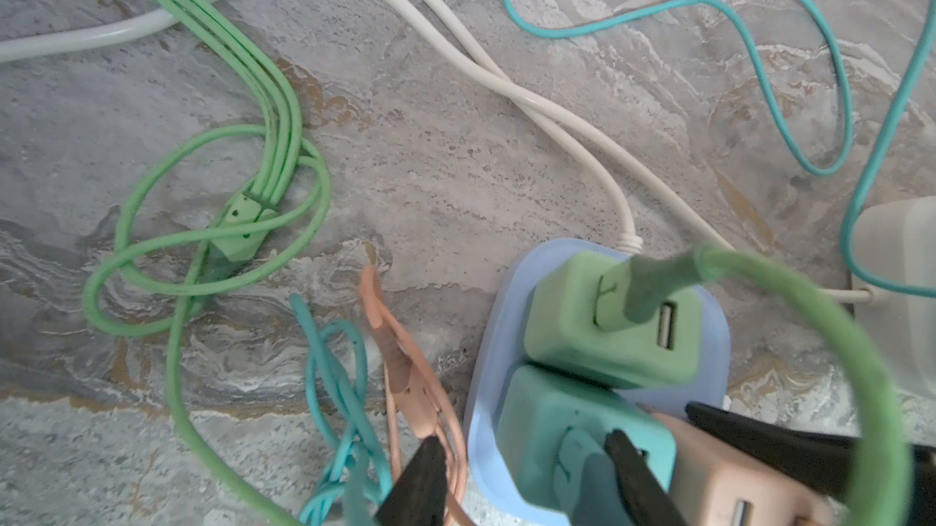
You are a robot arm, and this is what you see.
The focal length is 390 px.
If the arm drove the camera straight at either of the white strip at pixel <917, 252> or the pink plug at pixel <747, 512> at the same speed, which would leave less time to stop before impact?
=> the pink plug
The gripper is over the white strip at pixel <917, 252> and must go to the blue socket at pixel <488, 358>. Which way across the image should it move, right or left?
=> left
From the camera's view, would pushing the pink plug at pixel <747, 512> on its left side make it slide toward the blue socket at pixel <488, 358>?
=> no
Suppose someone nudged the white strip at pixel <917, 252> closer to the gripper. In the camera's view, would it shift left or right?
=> left
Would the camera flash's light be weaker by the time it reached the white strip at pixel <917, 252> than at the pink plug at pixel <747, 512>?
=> yes
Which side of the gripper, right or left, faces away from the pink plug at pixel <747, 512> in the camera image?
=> left
